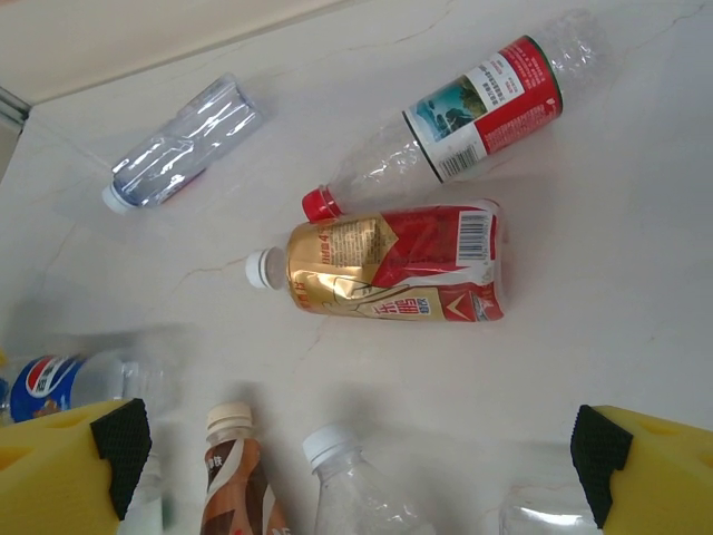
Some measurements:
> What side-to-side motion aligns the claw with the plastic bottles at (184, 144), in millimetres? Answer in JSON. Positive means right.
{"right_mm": -171}
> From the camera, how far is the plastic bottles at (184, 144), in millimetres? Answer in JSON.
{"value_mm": 425}
